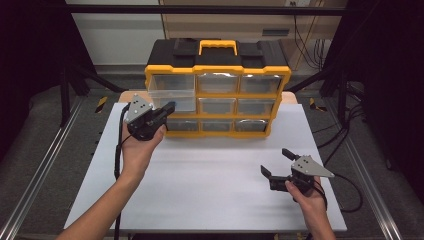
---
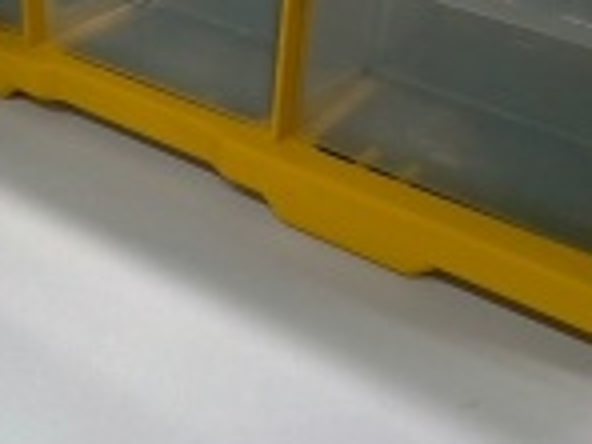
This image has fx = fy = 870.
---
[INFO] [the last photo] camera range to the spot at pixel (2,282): 26.1 cm.
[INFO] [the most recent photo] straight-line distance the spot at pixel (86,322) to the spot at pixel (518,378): 12.3 cm.
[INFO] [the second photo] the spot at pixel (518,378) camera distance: 25.0 cm.
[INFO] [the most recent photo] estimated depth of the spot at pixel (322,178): 28.4 cm.
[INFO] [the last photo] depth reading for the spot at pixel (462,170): 27.4 cm.
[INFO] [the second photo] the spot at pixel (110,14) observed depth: 32.5 cm.
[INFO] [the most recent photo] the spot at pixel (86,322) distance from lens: 25.1 cm.
